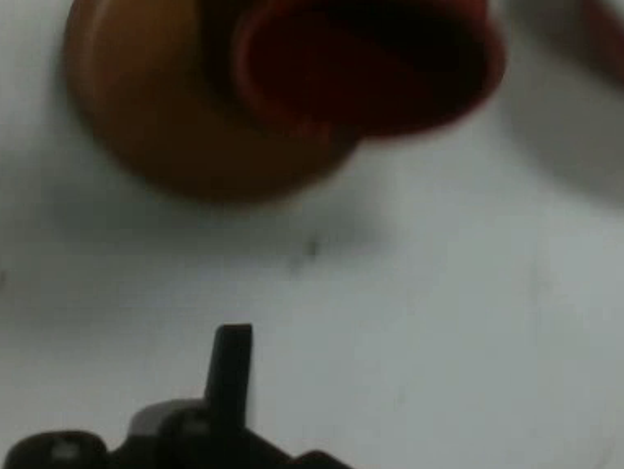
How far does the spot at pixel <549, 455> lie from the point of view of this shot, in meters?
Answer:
0.391
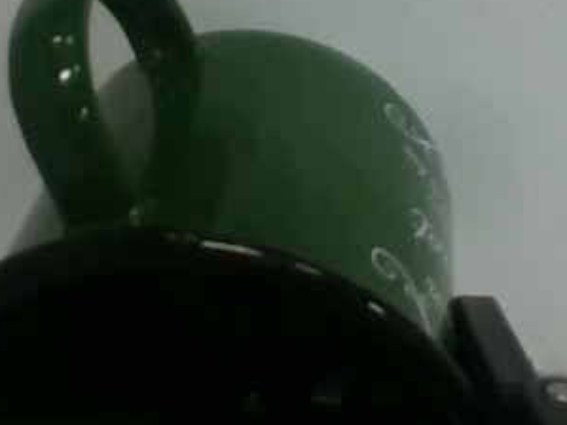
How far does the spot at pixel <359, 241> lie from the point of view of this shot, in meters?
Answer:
0.145
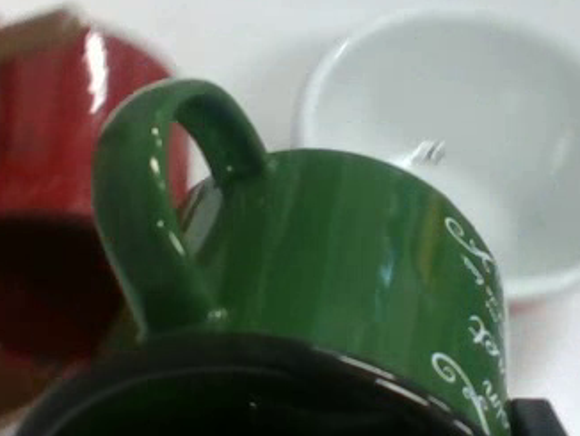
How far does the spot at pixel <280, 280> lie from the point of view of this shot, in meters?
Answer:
0.146
